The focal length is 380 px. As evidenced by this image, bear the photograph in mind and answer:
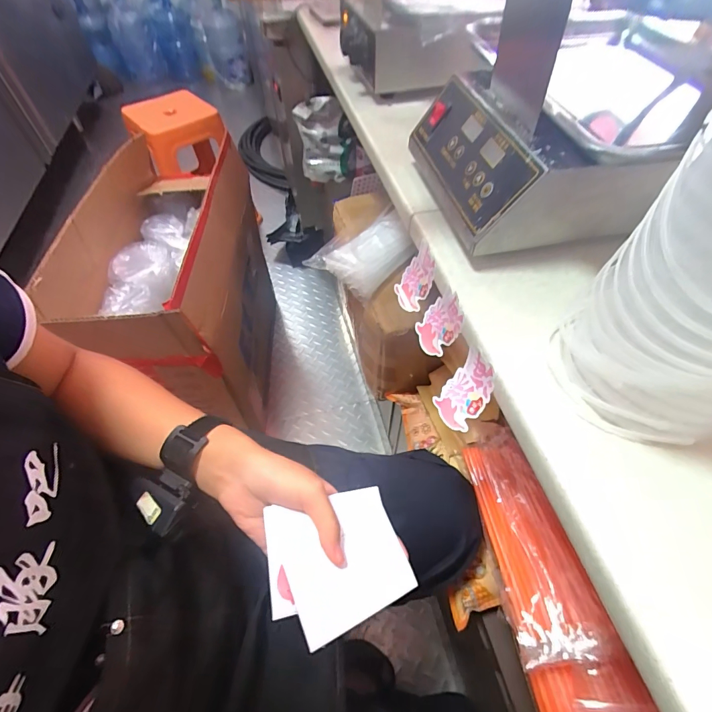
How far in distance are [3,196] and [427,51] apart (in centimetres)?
185.5

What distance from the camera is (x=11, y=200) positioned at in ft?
5.11

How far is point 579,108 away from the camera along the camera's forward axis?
0.58m

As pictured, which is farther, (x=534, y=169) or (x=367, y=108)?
(x=367, y=108)

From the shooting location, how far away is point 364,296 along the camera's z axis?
22.10 inches

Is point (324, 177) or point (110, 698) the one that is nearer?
point (110, 698)

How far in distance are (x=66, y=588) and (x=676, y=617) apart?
384 mm

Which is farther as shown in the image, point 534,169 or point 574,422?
point 534,169

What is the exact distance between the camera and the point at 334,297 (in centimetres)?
147.5

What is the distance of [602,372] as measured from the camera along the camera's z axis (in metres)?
0.27

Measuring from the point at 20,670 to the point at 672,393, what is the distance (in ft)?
1.37

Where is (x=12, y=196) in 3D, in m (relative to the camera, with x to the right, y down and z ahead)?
(-1.417, -0.659, 1.553)

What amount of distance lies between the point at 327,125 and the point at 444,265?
2.822 feet

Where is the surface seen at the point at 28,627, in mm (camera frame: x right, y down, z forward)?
(-191, 158, 219)

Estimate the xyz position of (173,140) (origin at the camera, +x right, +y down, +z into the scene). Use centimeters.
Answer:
(-63.9, -75.6, 132.1)

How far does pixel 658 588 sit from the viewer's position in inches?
8.98

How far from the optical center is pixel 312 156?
1141 millimetres

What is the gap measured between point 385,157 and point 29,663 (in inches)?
23.37

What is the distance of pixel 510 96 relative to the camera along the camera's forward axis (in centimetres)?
37.5

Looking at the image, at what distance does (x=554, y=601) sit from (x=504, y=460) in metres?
0.17

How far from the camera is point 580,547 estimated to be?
246 mm

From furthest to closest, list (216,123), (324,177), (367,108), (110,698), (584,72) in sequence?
(216,123) → (324,177) → (367,108) → (584,72) → (110,698)

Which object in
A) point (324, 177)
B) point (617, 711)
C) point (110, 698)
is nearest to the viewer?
point (110, 698)
